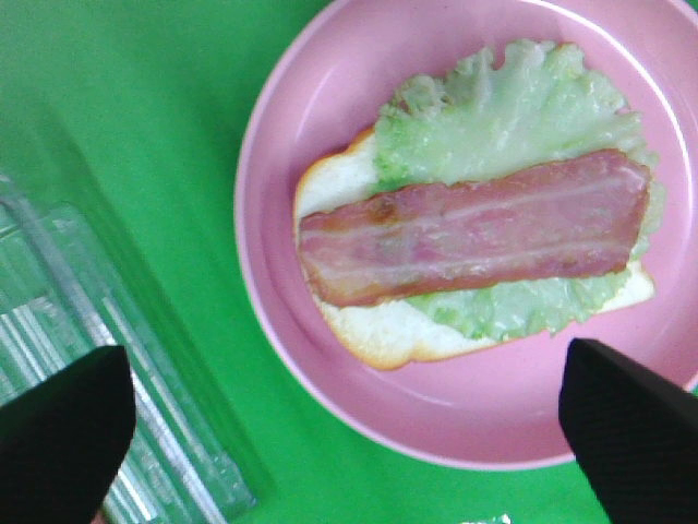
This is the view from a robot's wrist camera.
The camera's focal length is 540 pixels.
Question: Going by the picture, should the plate seen at (478, 409) be shifted left or right to make it less off-centre?
Answer: Left.

Question: To look directly at the sandwich seen at (485, 218), should a person facing the camera head-on turn right or left?
Answer: Left.

Question: Which side should I shove the plate seen at (478, 409) from, left or right, so it slides out of the frame across the closer side edge?
Answer: Left.

